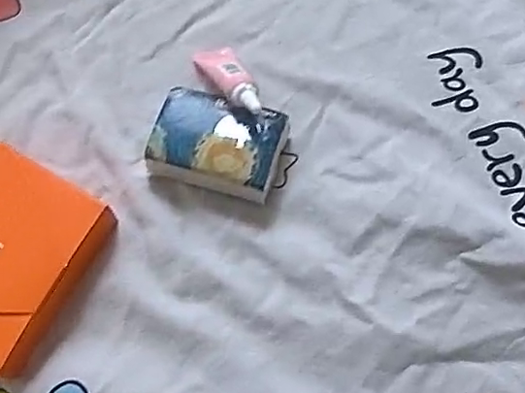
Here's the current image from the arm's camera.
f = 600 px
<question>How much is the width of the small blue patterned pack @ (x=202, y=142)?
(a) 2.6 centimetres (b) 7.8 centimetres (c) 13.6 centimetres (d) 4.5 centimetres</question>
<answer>d</answer>
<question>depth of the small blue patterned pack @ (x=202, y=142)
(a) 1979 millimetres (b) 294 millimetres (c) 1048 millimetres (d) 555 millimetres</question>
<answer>b</answer>
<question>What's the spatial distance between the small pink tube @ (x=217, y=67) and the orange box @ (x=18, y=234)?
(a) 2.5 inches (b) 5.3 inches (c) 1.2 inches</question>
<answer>b</answer>
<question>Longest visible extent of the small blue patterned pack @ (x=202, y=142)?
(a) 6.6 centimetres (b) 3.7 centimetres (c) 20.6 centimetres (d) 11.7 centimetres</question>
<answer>a</answer>
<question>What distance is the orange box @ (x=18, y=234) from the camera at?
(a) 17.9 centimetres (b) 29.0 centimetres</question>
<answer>b</answer>
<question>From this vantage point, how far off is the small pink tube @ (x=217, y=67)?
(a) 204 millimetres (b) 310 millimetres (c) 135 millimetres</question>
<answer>b</answer>
